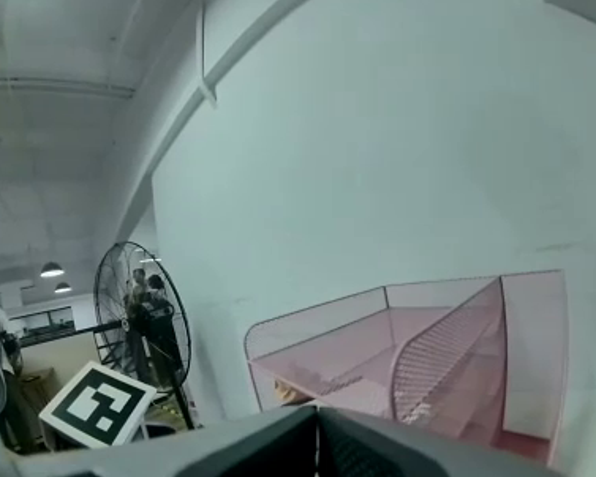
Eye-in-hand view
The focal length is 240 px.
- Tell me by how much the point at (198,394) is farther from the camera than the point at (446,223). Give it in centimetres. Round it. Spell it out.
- ninety-nine centimetres
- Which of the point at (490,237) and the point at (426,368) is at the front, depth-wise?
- the point at (426,368)
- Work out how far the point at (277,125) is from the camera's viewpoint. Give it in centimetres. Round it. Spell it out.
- eighty-one centimetres
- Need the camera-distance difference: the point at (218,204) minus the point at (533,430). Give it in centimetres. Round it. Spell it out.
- eighty-eight centimetres
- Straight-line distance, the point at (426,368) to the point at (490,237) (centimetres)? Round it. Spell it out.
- forty-one centimetres
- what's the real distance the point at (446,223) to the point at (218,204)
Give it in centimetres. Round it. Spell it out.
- ninety-one centimetres
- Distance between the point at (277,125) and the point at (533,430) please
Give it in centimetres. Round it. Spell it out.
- one hundred two centimetres
